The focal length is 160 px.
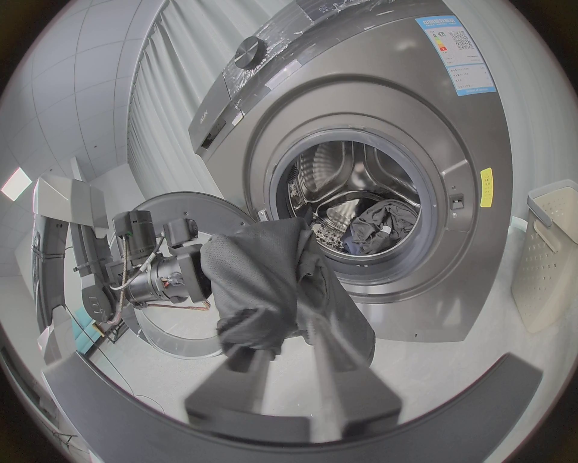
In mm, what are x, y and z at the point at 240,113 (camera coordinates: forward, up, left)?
(239, 216, 90)

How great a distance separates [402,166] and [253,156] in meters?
0.26

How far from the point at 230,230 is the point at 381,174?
1.497 ft

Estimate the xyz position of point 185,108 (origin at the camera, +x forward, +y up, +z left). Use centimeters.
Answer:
(87.4, 95.8, 80.3)

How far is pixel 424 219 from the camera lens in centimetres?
19.0

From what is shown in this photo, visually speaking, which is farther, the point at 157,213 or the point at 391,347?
the point at 391,347

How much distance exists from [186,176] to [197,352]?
1597mm

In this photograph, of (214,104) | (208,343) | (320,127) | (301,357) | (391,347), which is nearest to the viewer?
(320,127)

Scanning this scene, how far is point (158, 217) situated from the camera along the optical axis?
26.9 centimetres

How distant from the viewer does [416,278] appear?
0.25 meters

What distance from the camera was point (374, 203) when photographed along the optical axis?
487mm

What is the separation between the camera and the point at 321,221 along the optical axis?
65.7 centimetres

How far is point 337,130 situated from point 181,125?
4.842ft

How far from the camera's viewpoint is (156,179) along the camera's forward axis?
1.81 metres

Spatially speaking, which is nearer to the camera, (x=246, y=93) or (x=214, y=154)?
(x=246, y=93)

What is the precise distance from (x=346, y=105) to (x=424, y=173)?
0.14m

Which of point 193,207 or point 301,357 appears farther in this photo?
point 301,357

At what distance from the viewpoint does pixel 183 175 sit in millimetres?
1384

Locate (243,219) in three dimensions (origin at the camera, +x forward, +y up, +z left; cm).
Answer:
(34.8, 2.8, 10.4)

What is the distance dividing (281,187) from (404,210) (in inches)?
12.71

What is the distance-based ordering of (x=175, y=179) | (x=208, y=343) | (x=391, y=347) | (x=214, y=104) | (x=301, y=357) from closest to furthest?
(x=214, y=104) → (x=208, y=343) → (x=391, y=347) → (x=301, y=357) → (x=175, y=179)

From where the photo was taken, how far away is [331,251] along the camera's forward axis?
0.42m

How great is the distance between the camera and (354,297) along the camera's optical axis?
367 mm
